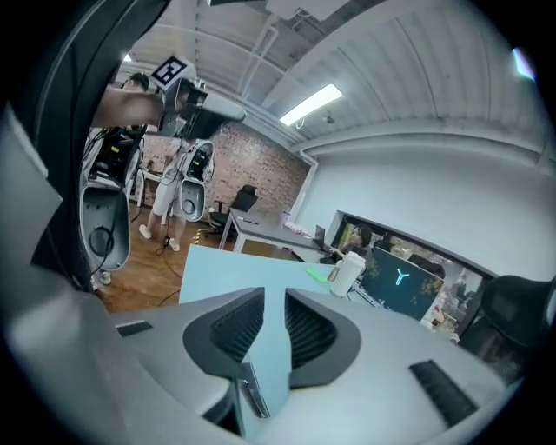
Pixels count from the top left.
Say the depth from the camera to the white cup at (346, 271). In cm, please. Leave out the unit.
46.8

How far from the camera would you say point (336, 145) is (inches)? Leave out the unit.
79.0

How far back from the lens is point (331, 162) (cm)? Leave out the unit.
260.1

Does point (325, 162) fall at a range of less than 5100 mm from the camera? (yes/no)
yes

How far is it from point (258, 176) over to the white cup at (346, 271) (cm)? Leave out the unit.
259.6

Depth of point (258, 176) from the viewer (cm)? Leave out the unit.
269.9

